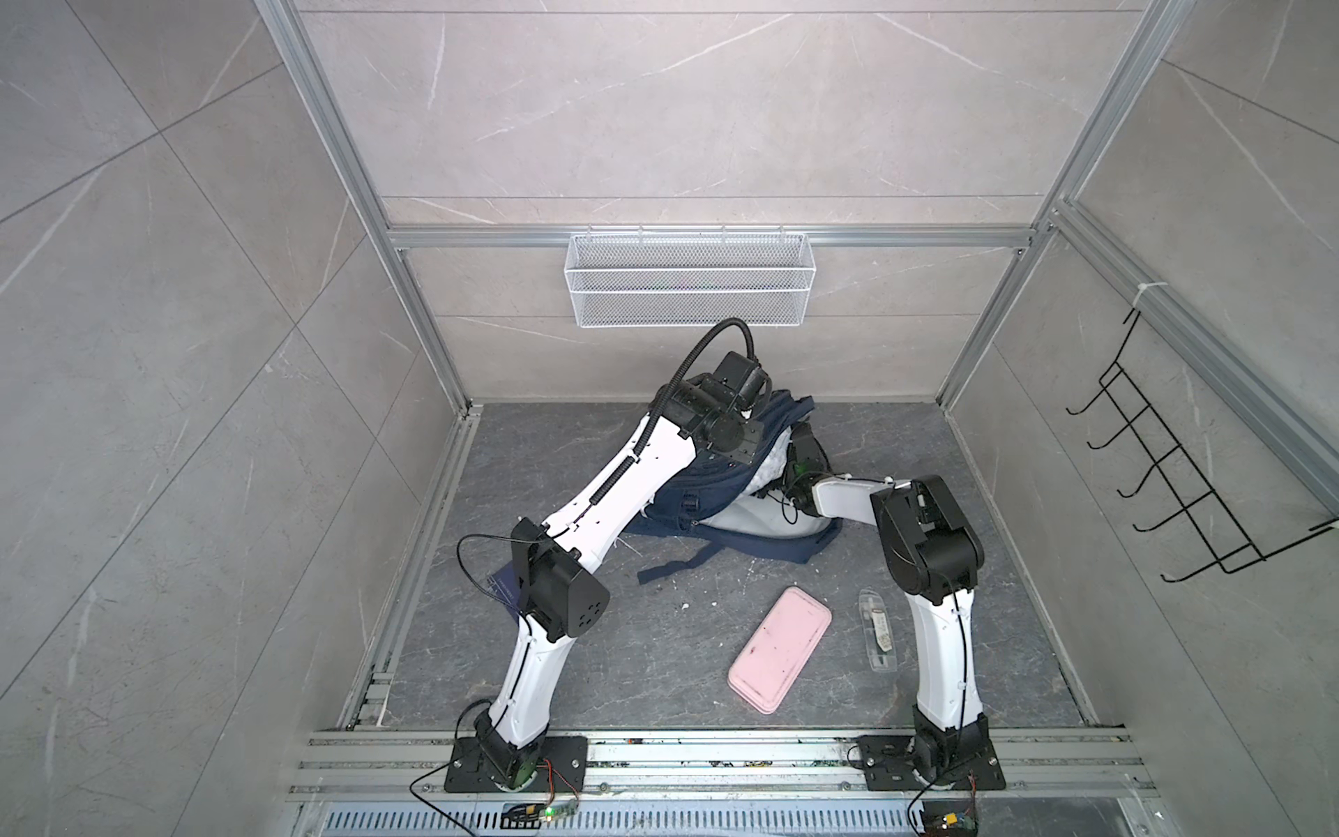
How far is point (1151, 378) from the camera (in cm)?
74.7
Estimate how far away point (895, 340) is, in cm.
114.5
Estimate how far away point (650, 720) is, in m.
0.791
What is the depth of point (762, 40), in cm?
72.0
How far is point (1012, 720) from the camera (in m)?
0.797
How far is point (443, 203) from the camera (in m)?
0.906
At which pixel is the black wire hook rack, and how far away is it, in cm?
(1204, 516), 65.3 cm
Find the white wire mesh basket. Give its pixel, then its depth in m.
(607, 289), 0.956 m
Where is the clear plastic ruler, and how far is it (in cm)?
(877, 626), 87.1 cm
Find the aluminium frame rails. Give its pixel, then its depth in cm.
(1300, 424), 54.3 cm
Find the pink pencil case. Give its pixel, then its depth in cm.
(770, 662), 82.2 cm
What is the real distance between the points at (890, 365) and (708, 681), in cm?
80.8
